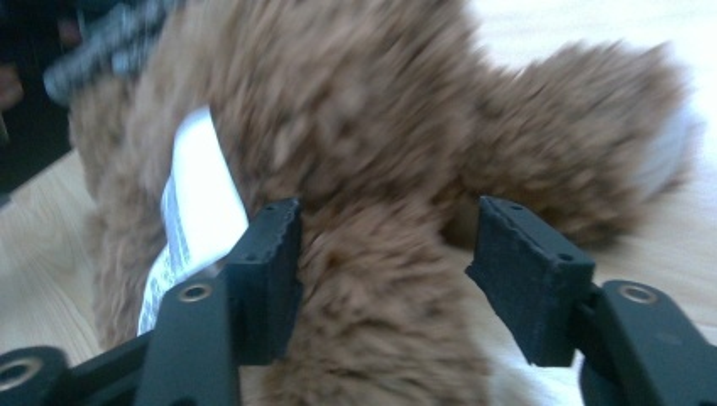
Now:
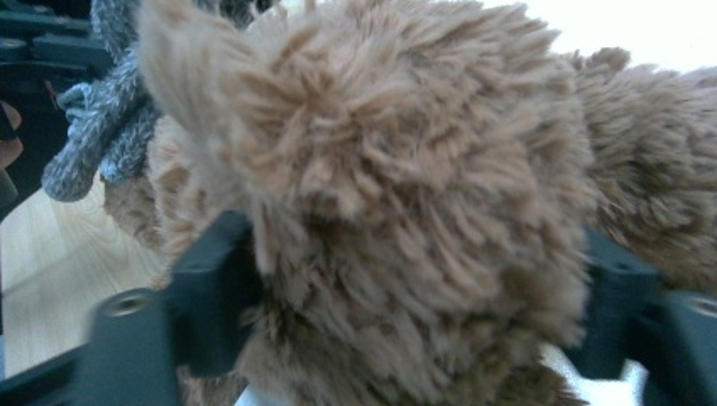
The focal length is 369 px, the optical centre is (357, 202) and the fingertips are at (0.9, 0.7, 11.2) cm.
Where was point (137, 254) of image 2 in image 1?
[82, 257]
